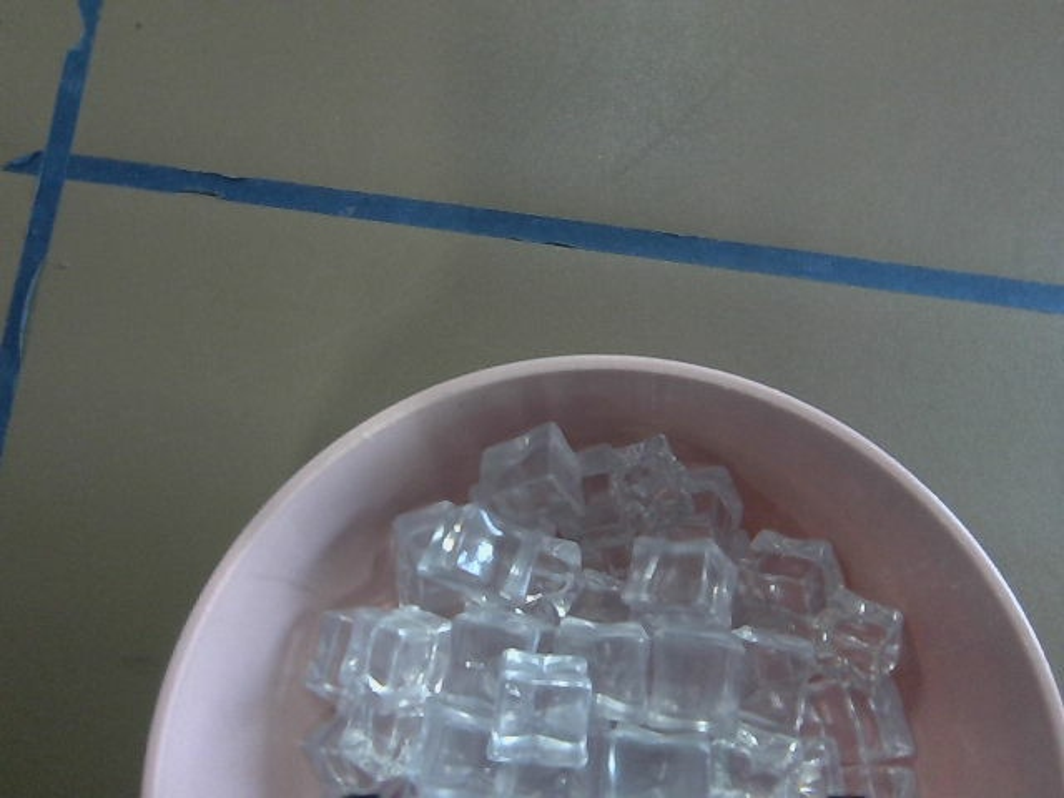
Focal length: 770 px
Q1. Does the ice seen at (544,689) surpass 6 centimetres in width? True or false?
A1. false

